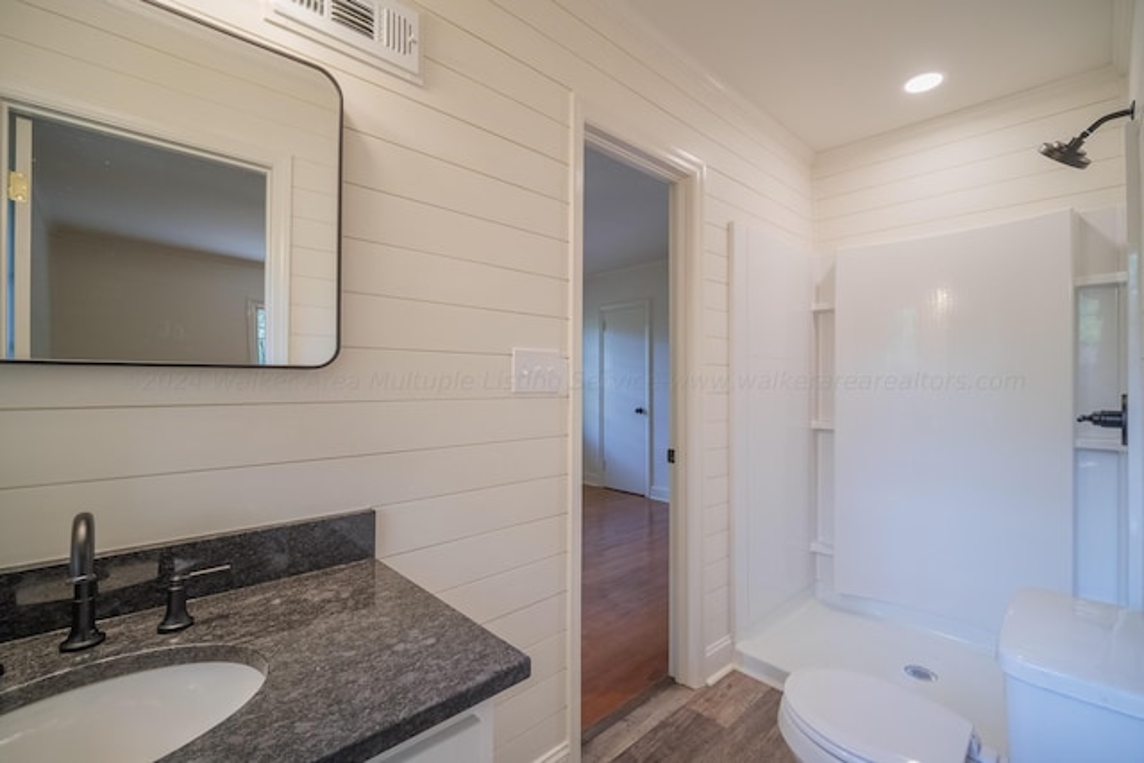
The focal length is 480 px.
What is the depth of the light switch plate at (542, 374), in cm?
146.8
